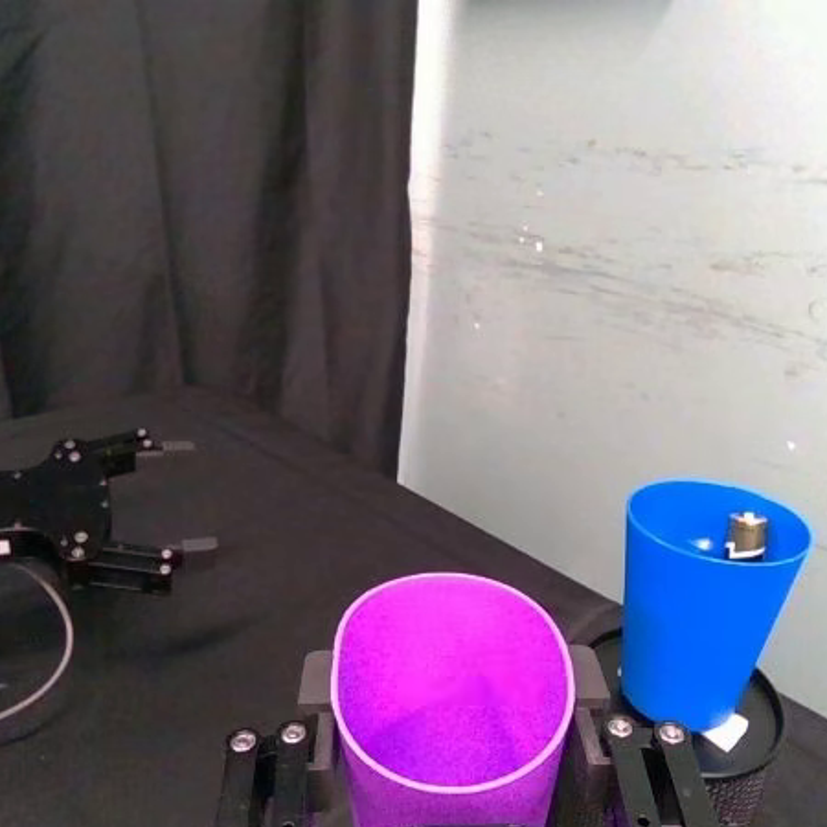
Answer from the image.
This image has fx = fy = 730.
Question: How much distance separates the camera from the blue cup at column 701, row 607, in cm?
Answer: 24.3cm

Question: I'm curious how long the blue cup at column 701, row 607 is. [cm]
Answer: 9.3cm

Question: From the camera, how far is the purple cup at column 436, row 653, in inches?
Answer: 6.6in

